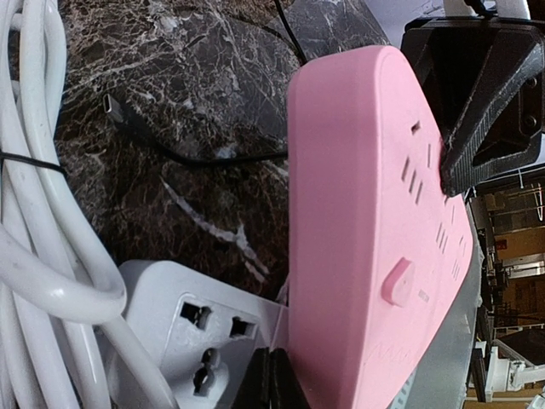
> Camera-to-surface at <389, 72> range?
About 0.062 meters
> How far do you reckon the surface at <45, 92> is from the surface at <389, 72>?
About 0.098 meters
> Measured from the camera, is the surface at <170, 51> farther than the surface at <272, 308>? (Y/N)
Y
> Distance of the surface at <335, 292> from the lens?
About 0.075 meters
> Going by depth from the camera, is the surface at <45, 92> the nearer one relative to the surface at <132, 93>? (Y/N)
Y
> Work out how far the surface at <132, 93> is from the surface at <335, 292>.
About 0.113 meters
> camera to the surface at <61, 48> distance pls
About 0.073 meters
